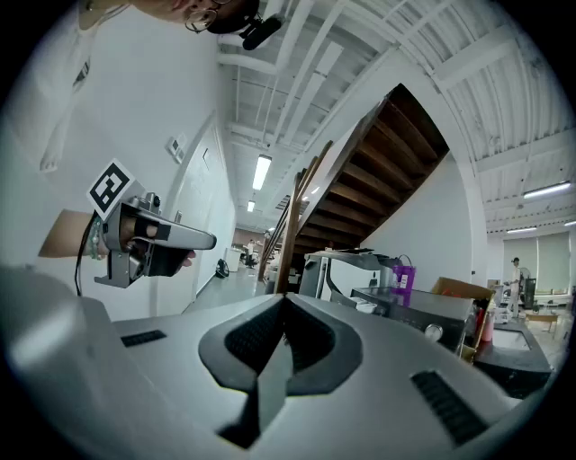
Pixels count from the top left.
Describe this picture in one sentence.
A fisheye view over a gripper's black fingers shows a white room with a brown wooden staircase, a cluttered counter on the right, and a person on the left holding a handheld device with a black-and-white marker on it.

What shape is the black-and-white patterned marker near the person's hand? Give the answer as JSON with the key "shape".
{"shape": "square"}

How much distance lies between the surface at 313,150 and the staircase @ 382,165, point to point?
Looks like 0.89 m.

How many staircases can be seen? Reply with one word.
One

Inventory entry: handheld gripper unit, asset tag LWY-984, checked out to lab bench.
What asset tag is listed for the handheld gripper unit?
Asset tag LWY-984

